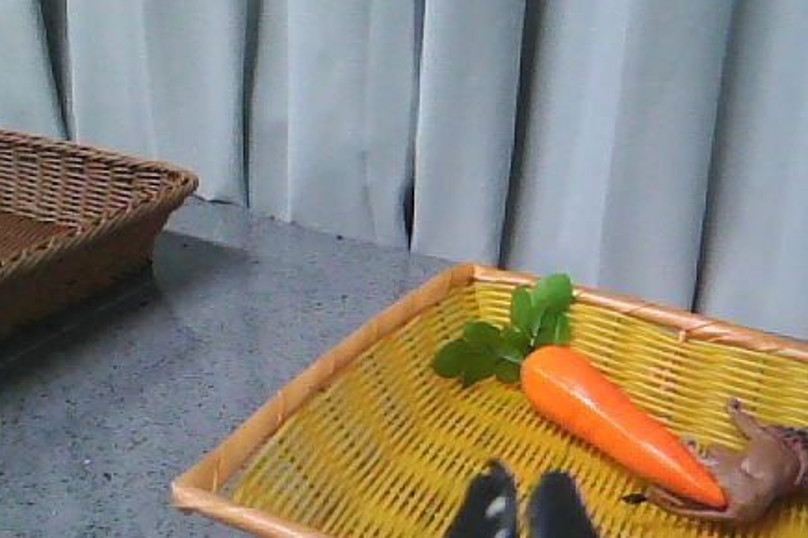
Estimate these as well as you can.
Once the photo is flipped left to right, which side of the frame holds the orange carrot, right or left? left
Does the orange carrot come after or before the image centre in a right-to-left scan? before
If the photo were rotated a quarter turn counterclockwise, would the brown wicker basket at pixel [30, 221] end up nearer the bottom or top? bottom
